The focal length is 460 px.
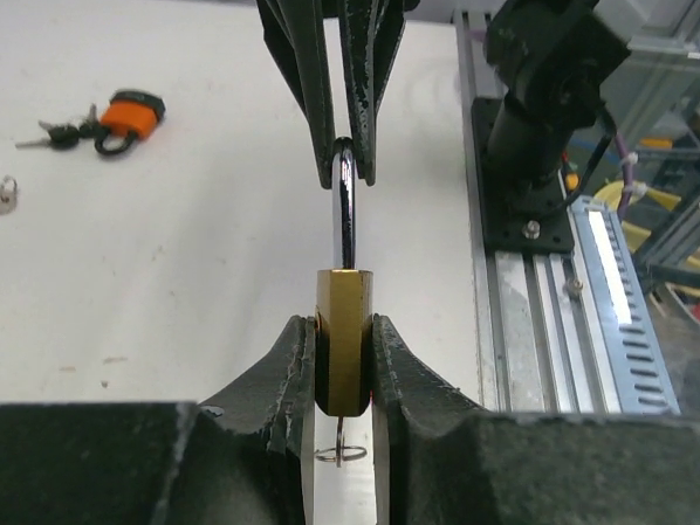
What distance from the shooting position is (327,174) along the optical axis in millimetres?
139

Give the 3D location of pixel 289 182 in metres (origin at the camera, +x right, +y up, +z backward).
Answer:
(-0.051, 0.067, -0.391)

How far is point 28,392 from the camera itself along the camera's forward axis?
0.271 meters

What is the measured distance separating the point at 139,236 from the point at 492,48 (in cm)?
29.8

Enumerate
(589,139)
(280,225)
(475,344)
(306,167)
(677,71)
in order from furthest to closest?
(677,71), (589,139), (306,167), (280,225), (475,344)

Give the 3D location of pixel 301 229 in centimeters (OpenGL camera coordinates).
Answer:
(-3.8, 2.5, -36.0)

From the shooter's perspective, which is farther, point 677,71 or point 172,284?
point 677,71

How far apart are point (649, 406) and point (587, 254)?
0.402 feet

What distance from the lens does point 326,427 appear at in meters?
0.269

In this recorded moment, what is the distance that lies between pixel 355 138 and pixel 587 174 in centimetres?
30.2

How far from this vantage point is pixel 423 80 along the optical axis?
49.5 cm

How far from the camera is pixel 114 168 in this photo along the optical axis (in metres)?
0.392

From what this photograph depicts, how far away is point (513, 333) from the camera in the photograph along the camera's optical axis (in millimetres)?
317

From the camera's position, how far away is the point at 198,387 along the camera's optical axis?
27.9 cm

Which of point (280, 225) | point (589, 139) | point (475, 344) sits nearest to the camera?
point (475, 344)

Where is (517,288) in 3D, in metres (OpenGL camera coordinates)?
(0.125, -0.019, -0.341)

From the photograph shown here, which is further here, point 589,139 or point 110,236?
point 589,139

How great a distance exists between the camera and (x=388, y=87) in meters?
0.485

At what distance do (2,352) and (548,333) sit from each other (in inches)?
14.17

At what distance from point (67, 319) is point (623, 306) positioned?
0.389m

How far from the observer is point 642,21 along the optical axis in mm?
293

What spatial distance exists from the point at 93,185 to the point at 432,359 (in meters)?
0.307

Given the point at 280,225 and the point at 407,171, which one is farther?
the point at 407,171
